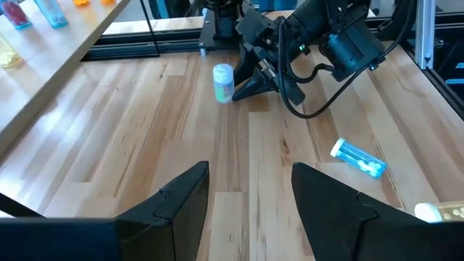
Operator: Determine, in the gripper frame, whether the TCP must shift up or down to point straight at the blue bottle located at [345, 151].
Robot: down
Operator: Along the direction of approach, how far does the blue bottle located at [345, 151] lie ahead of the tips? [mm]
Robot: 178 millimetres
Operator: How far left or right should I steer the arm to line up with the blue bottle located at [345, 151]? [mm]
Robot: 133 millimetres right
